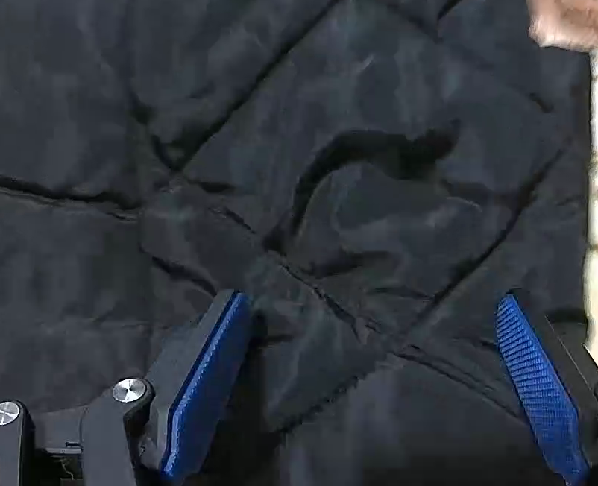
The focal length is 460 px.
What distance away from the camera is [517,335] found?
3.68 inches

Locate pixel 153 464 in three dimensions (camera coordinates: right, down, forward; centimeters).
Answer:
(-2.4, 3.6, 6.5)

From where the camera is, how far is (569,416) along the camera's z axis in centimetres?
6.4

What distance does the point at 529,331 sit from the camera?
88 mm

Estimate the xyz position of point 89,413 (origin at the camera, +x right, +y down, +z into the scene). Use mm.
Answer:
(-37, 30, 70)

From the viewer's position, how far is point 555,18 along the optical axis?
21.3 centimetres

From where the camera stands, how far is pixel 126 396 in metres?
0.075

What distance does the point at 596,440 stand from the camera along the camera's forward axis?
59 millimetres

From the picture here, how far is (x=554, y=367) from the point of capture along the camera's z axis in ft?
0.245

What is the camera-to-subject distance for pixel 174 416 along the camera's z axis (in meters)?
0.074

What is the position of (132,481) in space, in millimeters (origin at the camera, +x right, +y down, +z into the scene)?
(-25, 35, 58)

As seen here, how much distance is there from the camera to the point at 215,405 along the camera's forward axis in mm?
86
